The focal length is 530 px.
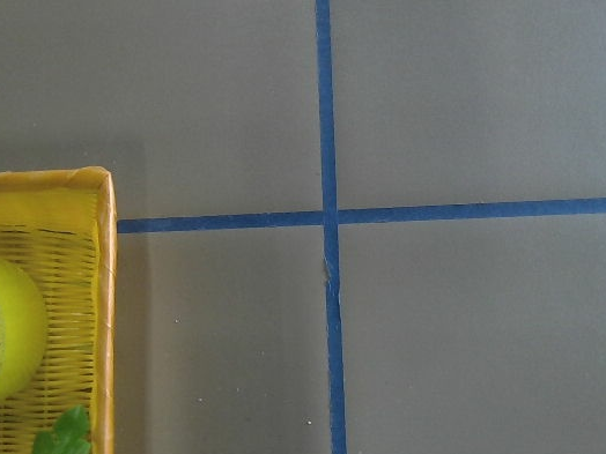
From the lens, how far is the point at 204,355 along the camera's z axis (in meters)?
0.38

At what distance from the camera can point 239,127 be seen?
39.0 cm

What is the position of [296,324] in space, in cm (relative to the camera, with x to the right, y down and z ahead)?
(-0.4, 6.8, 37.8)

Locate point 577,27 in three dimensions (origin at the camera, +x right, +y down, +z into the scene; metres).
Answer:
(0.192, -0.140, 0.369)

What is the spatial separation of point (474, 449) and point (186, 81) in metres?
0.33

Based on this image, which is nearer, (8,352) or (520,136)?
(8,352)

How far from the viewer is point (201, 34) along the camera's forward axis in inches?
15.59

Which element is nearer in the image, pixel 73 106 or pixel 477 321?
pixel 477 321

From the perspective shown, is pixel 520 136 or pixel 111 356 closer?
pixel 111 356

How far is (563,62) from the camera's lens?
1.209 ft

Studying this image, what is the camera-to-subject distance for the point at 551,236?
36.4 cm

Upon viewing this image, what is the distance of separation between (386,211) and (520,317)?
0.12m

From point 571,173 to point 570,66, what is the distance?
0.07m

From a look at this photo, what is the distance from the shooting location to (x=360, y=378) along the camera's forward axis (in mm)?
373

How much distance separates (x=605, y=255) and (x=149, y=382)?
32.7 centimetres

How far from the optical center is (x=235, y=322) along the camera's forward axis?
38.2cm

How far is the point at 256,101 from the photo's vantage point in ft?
1.28

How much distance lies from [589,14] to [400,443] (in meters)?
0.32

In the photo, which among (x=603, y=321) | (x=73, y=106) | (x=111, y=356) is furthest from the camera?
(x=73, y=106)

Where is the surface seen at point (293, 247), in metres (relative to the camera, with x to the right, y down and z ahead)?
(-0.007, 0.015, 0.381)

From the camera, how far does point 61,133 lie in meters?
0.40

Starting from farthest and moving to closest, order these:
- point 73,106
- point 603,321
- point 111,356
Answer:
point 73,106 > point 603,321 > point 111,356

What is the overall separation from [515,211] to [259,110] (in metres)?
0.19
